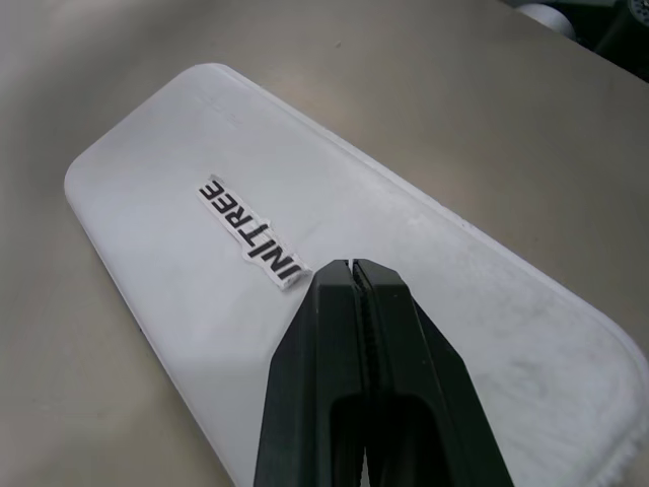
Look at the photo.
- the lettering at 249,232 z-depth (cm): 12.0
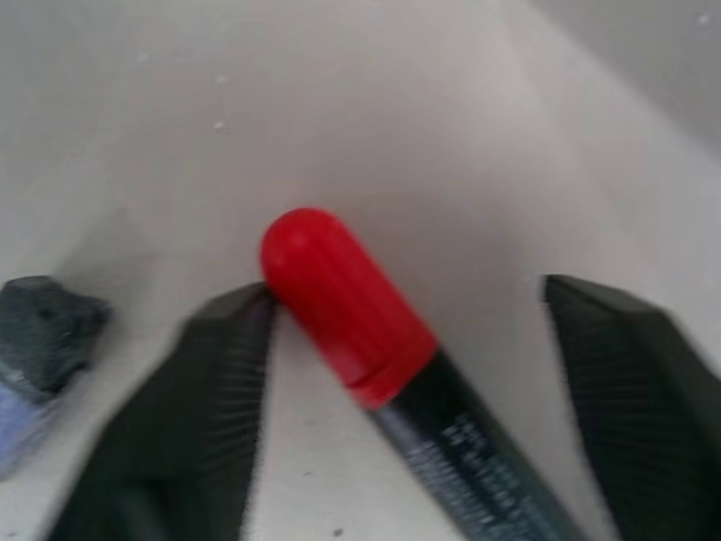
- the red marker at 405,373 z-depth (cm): 9.8
